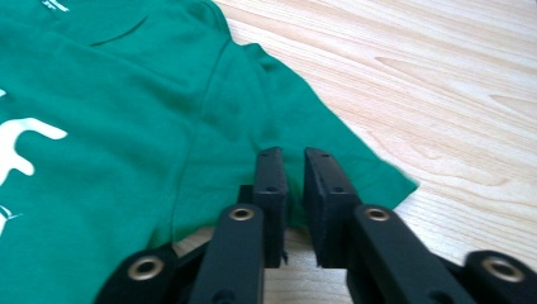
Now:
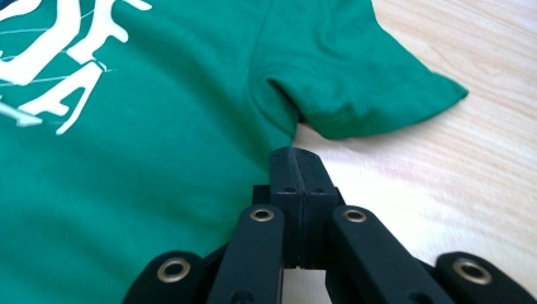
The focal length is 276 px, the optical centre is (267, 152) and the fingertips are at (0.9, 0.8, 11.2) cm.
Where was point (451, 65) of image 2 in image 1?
[390, 152]
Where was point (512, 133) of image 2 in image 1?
[457, 232]
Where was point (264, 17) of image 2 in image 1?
[194, 128]
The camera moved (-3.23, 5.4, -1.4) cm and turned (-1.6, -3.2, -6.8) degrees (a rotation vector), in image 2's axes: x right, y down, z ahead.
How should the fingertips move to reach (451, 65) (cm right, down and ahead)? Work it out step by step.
In image 1: (390, 152)
Lens distortion: small
With the camera's turn undone = (390, 152) rotated by (1.6, 3.2, 6.8) degrees = (408, 160)
Parallax in y = 160 − 65 = 95 px
Pixels from centre = 160 − 152 = 8 px
Depth = (focal length × move down − pixels from centre × move ahead) ÷ parallax = (276 × 5.4 − 8 × (-1.4)) ÷ 95 = (1490.4 − (-11.2)) ÷ 95 = 1501.6 ÷ 95 = 15.8 cm
Right of the camera ≈ 10.7 cm
Down from the camera ≈ -5.1 cm
Offset = (right, down, depth) − fingertips = (10.7, -5.1, 15.8) − (0.9, 0.8, 11.2) = (9.8, -5.9, 4.6) cm
If I closed now, would that point be between the fingertips? no
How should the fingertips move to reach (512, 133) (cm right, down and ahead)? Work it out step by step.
In image 1: (457, 232)
Lens distortion: small
With the camera's turn undone = (457, 232) rotated by (1.6, 3.2, 6.8) degrees = (468, 250)
Parallax in y = 250 − 133 = 117 px
Pixels from centre = 250 − 152 = 98 px
Depth = (focal length × move down − pixels from centre × move ahead) ÷ parallax = (276 × 5.4 − 98 × (-1.4)) ÷ 117 = (1490.4 − (-137.2)) ÷ 117 = 1627.6 ÷ 117 = 13.9 cm
Right of the camera ≈ 12.5 cm
Down from the camera ≈ -1.0 cm
Offset = (right, down, depth) − fingertips = (12.5, -1.0, 13.9) − (0.9, 0.8, 11.2) = (11.6, -1.8, 2.7) cm
If I closed now, would that point be between the fingertips? no
